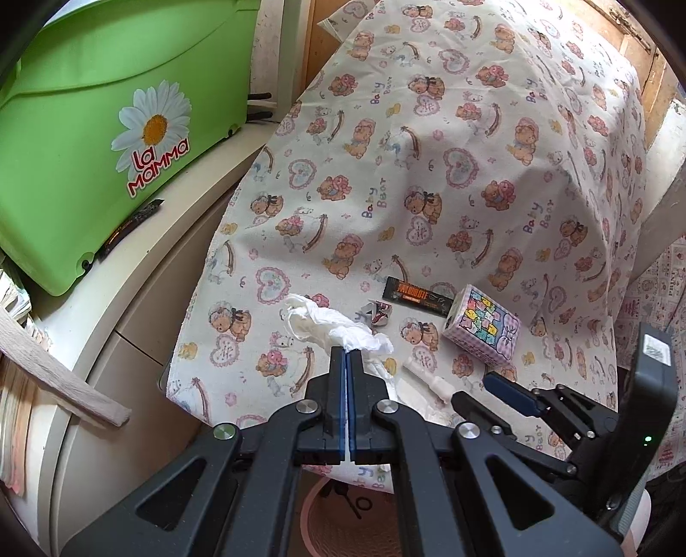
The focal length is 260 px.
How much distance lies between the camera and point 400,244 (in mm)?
249

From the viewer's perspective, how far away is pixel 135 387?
234 mm

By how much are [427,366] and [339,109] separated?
0.904ft

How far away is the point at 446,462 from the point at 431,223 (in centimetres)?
20.6

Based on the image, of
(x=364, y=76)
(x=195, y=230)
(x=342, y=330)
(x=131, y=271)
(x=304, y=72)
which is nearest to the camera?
(x=342, y=330)

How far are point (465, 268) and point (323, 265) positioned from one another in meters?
0.140

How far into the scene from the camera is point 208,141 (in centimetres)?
29.2

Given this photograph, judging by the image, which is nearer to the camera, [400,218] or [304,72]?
[400,218]

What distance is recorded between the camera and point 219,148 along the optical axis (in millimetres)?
323

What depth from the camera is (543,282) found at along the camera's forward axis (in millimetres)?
219

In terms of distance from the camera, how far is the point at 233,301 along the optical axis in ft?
0.701

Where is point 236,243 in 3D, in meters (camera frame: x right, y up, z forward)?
(-0.097, 0.040, 0.230)

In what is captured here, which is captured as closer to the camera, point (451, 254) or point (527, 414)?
point (527, 414)

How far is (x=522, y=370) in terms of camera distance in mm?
221

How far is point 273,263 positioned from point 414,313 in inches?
5.49

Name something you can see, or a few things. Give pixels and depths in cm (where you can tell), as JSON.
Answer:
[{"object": "pink basket", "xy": [343, 514]}, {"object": "cream cabinet", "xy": [142, 299], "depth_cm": 22.5}, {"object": "crumpled white tissue", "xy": [326, 326], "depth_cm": 13.7}]

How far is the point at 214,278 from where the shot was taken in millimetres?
216

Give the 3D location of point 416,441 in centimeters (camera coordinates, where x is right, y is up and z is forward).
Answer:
(2.0, -4.3, 6.1)
